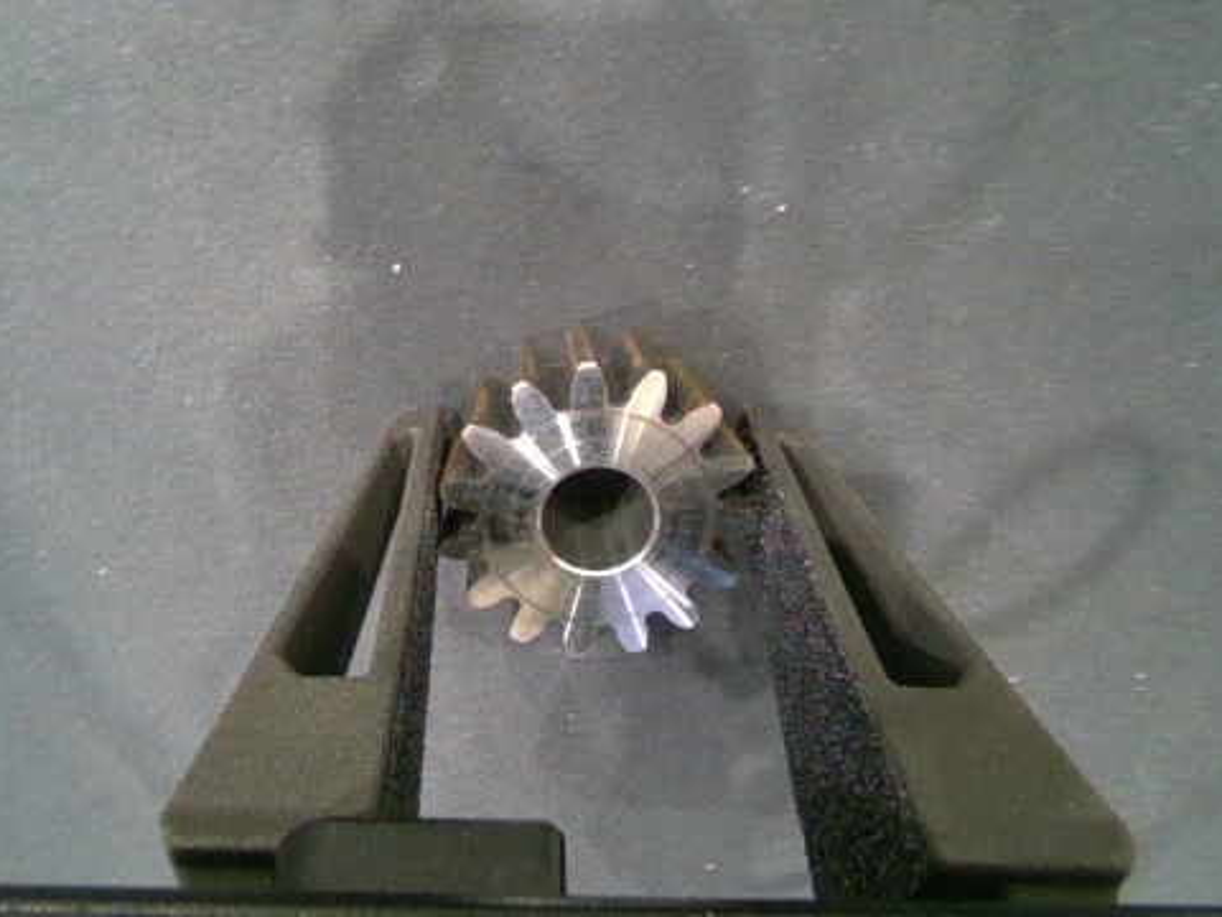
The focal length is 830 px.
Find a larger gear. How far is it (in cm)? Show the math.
Pixel: (574, 472)
Edge pixels: (604, 380), (612, 627)
Size in pixels = sqrt((612 - 604)^2 + (627 - 380)^2) = 247 px
True size: about 3.5 cm
Depth = focal length * true size / size in pixels = 830 * 3.5 / 247 = 11.8 cm
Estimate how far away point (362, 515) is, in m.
0.10
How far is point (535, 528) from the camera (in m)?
0.12
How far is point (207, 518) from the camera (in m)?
0.14
